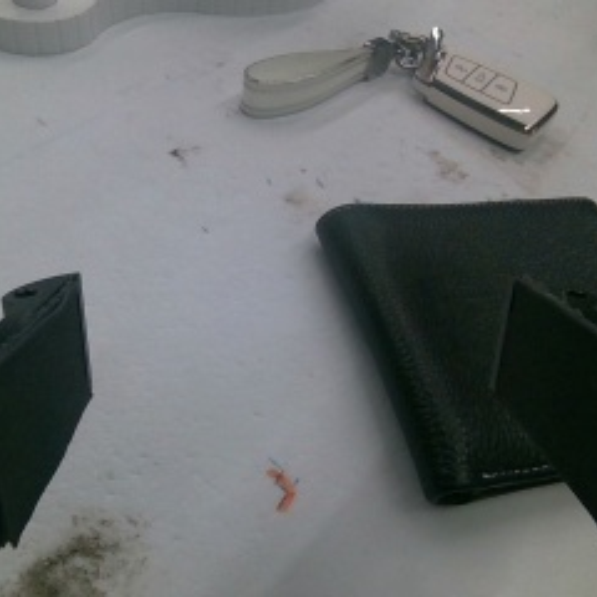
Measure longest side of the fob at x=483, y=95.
It comes to about 6.4 cm.
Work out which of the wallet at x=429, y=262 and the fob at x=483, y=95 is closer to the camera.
The wallet.
